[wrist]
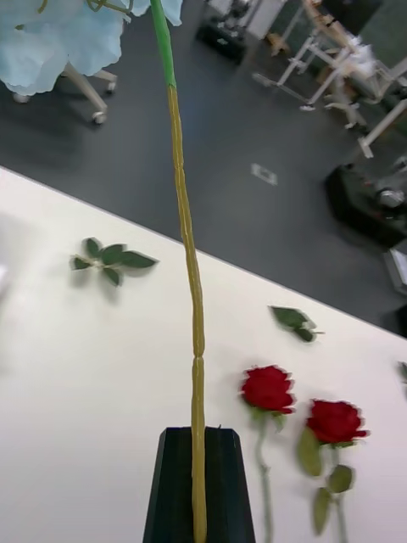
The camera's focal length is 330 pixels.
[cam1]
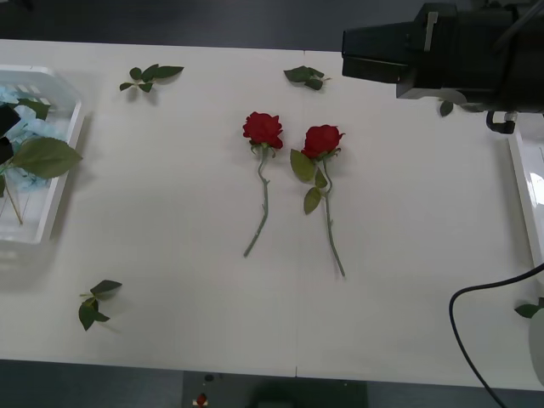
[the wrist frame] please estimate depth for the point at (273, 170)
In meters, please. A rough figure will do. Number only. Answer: 2.7
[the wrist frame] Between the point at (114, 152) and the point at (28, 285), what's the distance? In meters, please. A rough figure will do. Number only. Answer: 1.7
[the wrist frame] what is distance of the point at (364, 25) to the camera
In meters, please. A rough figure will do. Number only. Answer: 3.5
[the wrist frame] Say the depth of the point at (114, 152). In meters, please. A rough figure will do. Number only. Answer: 1.9
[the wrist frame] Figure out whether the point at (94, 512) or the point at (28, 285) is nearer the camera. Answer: point at (94, 512)
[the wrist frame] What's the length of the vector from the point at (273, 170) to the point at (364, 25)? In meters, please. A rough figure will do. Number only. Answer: 2.3
